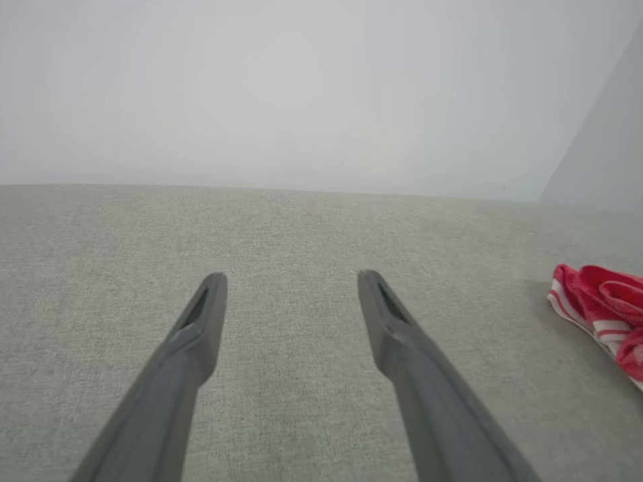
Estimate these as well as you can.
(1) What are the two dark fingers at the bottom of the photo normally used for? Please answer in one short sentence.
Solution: They are normally used for gripping and holding objects.
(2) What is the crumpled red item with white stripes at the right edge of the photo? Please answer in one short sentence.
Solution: It is a piece of cloth.
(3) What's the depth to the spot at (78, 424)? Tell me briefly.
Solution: About 150 mm from the camera.
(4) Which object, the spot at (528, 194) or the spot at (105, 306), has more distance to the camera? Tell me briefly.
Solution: It's the spot at (528, 194).
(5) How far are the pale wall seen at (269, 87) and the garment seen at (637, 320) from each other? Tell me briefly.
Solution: It's about 462 mm.
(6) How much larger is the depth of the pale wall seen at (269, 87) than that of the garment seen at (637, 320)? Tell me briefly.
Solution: That's about 243 mm.
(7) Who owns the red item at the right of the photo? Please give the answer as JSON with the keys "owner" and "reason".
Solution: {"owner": null, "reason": "The owner cannot be determined from the photo."}
